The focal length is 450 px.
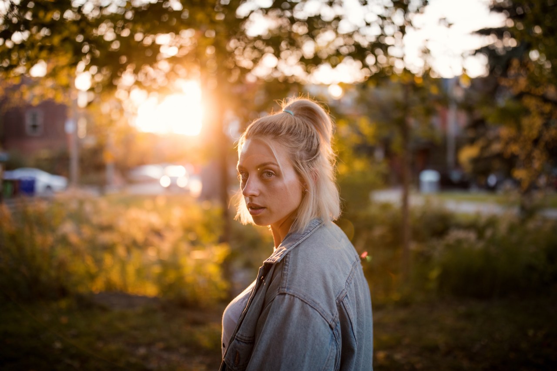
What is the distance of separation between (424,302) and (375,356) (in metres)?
2.38

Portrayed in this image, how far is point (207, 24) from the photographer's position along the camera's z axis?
480cm

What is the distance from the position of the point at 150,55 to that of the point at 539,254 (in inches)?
235

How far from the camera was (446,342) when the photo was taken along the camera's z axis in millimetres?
4973

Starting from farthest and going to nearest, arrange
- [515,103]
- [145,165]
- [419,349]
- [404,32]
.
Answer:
[145,165], [515,103], [419,349], [404,32]

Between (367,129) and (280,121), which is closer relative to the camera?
(280,121)

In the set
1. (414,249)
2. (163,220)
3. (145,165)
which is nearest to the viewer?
(414,249)

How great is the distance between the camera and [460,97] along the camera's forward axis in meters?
7.00

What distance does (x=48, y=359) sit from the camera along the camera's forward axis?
4207 millimetres

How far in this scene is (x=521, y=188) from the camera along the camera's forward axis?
404 inches

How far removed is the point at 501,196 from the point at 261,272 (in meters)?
10.6

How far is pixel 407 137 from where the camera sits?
24.8ft

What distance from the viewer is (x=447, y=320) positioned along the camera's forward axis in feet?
18.9

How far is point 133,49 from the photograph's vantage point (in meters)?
4.04

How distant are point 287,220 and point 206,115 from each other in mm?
4872

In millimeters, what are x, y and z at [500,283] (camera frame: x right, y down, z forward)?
(3269, 1441, 6613)

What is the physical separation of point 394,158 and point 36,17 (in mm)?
34370

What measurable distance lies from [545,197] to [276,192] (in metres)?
9.64

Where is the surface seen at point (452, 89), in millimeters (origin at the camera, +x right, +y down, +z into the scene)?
(3208, -1762, 8273)

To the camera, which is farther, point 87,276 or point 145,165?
point 145,165

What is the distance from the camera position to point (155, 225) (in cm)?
891

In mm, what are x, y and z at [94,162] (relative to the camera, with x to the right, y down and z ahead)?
(-15096, -1894, 36906)
